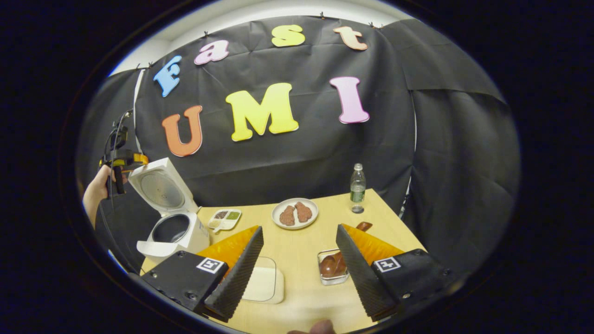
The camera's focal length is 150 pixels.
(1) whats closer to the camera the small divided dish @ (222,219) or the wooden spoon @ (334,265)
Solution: wooden spoon
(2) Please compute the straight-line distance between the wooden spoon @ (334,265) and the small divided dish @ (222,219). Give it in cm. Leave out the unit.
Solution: 57.3
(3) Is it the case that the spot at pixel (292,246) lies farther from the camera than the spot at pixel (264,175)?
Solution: no
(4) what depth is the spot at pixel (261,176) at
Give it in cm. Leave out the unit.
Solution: 81.3
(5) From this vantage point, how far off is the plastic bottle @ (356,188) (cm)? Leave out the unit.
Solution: 55.2
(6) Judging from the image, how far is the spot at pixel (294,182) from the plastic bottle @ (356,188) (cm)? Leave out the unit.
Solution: 37.8
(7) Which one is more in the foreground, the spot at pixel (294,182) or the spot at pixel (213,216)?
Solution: spot at pixel (213,216)
